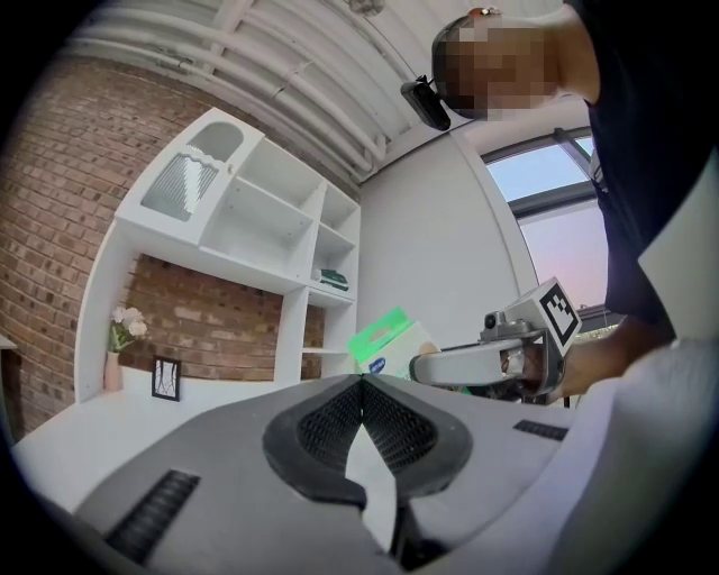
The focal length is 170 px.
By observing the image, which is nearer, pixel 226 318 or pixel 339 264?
pixel 226 318

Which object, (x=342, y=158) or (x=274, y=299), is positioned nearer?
(x=274, y=299)

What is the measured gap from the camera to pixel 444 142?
3.916 ft

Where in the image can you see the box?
[390,344]

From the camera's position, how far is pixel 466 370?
0.122 meters

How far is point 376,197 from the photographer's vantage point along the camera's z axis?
156.3cm

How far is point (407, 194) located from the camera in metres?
1.315

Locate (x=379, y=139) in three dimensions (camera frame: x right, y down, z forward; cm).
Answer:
(18.2, -152.1, 141.9)

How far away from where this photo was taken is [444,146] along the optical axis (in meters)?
1.185

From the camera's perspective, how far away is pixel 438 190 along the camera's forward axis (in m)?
1.121

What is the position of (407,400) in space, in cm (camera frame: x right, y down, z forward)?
(2.2, 5.5, 7.1)

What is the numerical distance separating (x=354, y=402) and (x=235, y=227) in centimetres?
94.5

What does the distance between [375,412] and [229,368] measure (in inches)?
34.81

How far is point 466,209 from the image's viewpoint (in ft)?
3.089

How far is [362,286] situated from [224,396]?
111.8 cm

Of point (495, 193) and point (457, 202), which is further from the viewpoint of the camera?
point (457, 202)

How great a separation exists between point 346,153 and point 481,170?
1103mm

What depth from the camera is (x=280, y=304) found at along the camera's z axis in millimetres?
900
